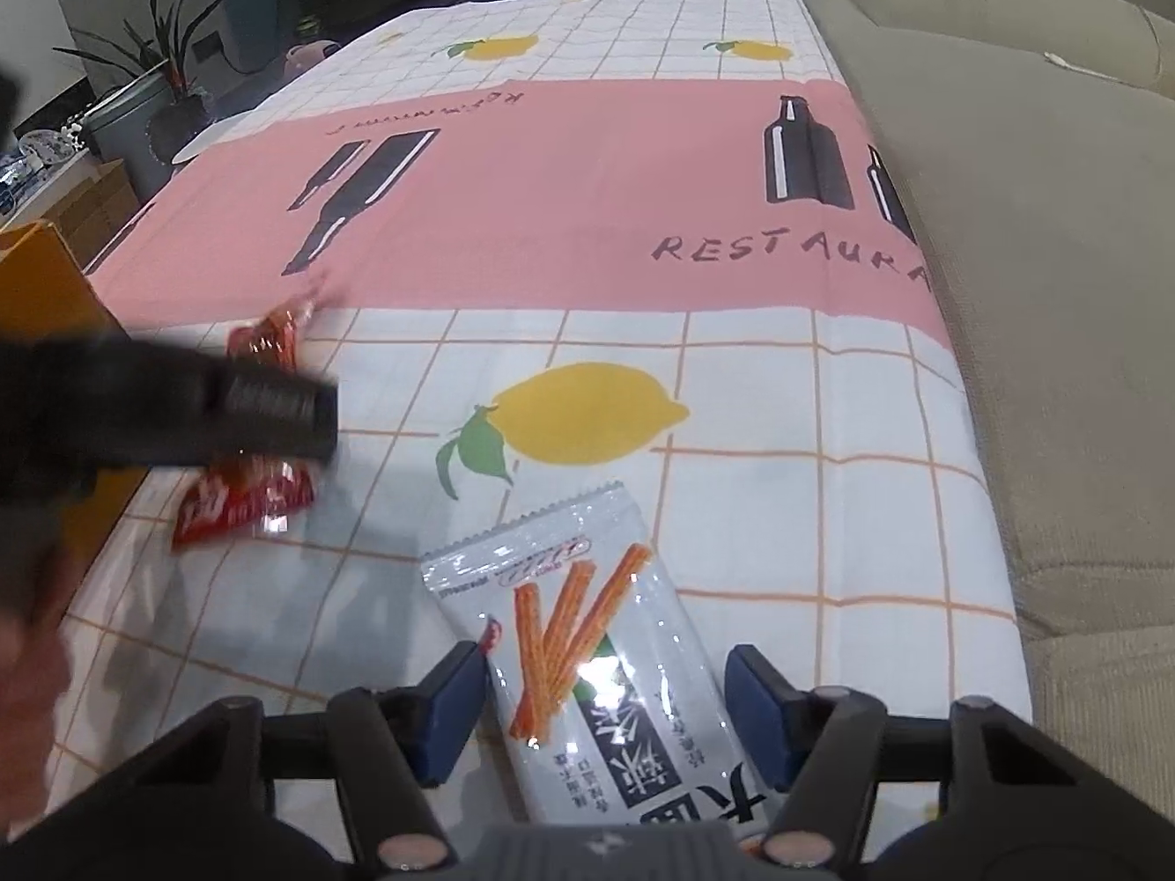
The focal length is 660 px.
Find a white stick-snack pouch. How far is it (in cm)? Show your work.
Location: (610, 712)
Endpoints: (507, 733), (701, 646)
Apparent size = sqrt((701 - 507)^2 + (733 - 646)^2) = 213 px
Real size ≈ 4.7 cm
Distance from the camera = focal length * real size / apparent size = 660 * 4.7 / 213 = 14.6 cm
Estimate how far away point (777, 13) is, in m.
0.510
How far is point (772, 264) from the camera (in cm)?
24.6
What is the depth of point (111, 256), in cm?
36.4
